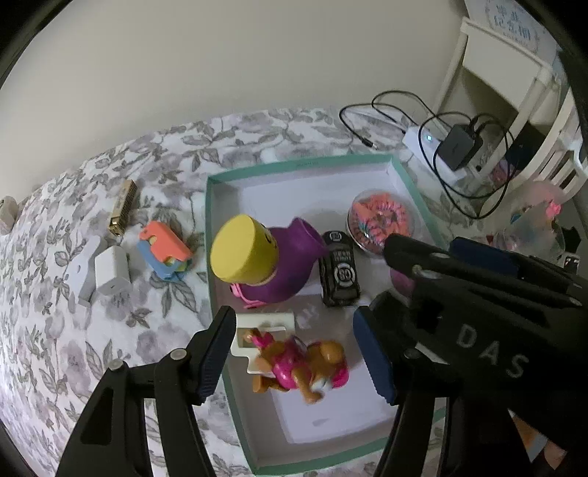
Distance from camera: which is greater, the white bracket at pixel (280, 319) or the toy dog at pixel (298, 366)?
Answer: The white bracket
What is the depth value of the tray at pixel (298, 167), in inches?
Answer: 9.5 inches
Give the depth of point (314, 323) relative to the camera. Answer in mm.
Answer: 189 millimetres
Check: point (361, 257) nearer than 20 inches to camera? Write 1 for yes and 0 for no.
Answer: 1
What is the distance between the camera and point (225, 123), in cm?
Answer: 31.3 centimetres
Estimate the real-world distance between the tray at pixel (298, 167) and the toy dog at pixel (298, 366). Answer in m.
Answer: 0.202 metres
